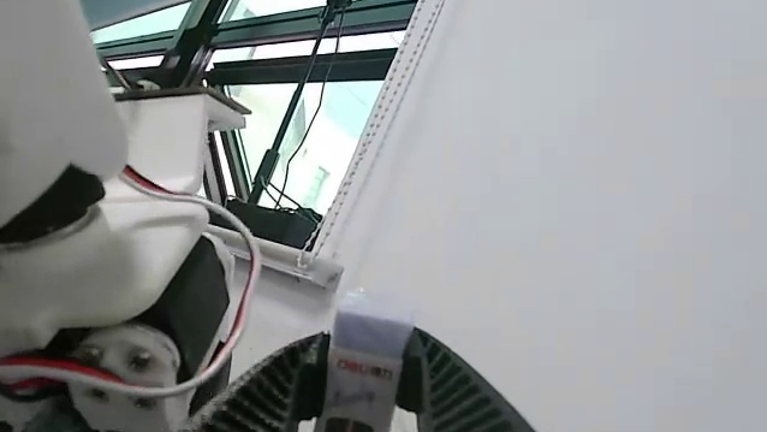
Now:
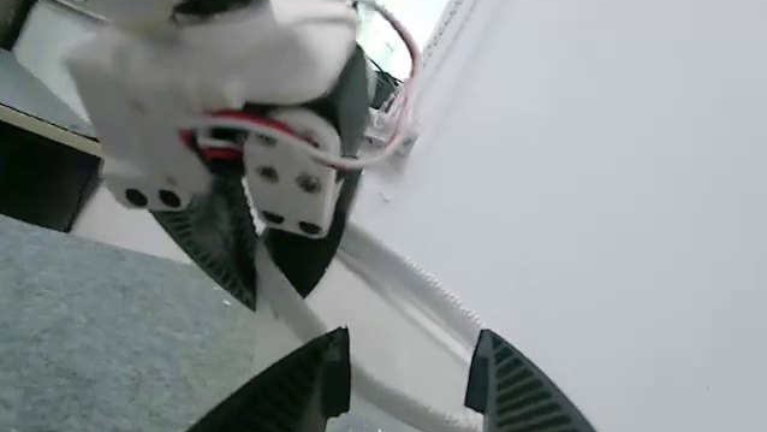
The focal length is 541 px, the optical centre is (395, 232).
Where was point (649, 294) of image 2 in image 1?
[605, 422]
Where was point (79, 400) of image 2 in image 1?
out of view
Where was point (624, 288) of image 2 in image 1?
[580, 418]
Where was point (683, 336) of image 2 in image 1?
out of view
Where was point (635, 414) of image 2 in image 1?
out of view
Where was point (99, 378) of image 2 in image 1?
out of view
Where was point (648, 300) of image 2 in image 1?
[605, 428]
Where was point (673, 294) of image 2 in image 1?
[628, 419]
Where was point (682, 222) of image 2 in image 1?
[619, 343]
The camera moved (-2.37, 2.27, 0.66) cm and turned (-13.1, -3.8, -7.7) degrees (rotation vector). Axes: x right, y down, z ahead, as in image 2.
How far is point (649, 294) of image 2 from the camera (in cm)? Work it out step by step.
Match in image 1: (605, 422)
Lens distortion: small
Without the rotation = (605, 422) rotated by (13.1, 3.8, 7.7) degrees = (615, 322)
Parallax in x = 615 − 649 = -34 px
Pixels from centre = 615 − 395 = 220 px
Depth = (focal length × move right − pixels from centre × move ahead) / parallax = (541 × (-2.37) − 220 × 0.66) / (-34) = (-1282.17 − 145.2) / (-34) = -1427.37 / (-34) = 42.0 cm
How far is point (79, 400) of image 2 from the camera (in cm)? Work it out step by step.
Match in image 1: out of view, so can't triangulate
Estimated depth ≈ 31.2 cm
